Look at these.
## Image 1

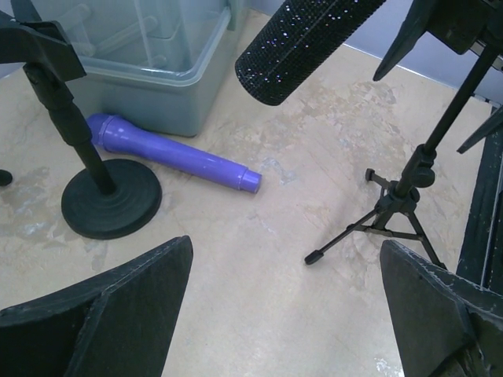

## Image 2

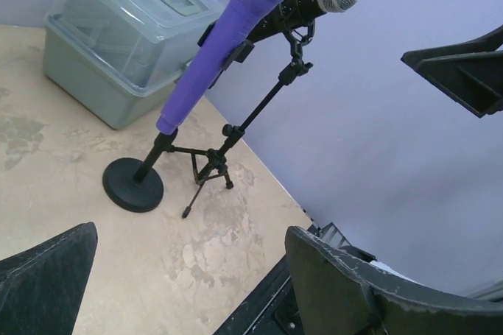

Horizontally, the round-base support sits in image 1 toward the left.
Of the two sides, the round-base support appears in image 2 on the left.
